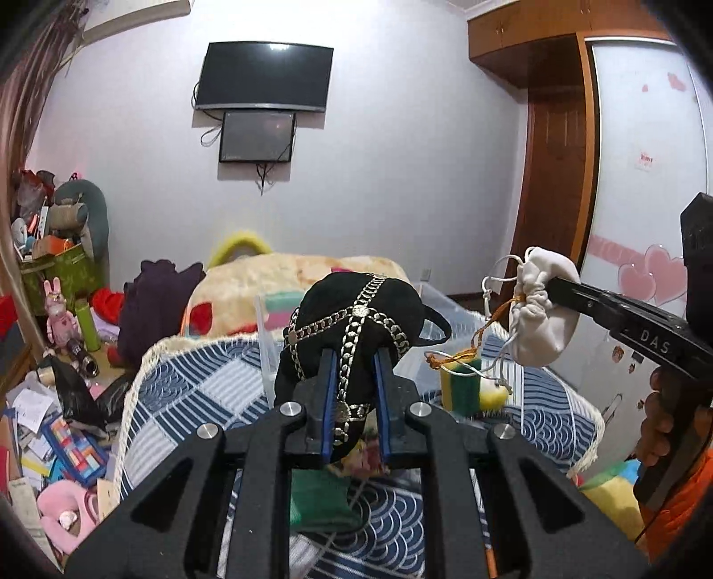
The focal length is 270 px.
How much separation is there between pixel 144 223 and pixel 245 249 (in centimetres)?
65.9

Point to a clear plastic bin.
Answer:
(268, 356)

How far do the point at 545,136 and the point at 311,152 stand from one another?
1.867 meters

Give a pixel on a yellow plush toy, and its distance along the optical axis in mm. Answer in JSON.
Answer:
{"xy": [493, 394], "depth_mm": 249}

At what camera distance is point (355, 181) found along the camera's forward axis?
1565 millimetres

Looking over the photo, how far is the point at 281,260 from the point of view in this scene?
85.4 cm

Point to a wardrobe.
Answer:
(633, 178)

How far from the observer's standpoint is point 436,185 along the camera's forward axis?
1762mm

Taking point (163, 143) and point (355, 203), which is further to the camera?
point (355, 203)

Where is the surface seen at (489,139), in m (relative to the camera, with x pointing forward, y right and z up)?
(1.761, 1.053, 1.178)

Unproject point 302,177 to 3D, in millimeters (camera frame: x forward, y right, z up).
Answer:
(1447, -311, 630)

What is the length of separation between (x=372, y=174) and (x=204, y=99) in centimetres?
110.0

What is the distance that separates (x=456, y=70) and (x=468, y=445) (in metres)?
2.265

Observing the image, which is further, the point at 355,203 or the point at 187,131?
the point at 355,203

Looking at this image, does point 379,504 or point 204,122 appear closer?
point 379,504

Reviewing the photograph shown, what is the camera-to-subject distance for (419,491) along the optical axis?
0.178 m

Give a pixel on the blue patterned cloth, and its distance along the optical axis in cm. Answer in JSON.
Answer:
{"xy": [187, 401], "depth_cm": 24.9}

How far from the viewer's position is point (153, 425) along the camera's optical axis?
202 millimetres

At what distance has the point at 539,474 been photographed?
0.046 m

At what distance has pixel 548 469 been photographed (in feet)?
0.151

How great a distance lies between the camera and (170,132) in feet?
3.478
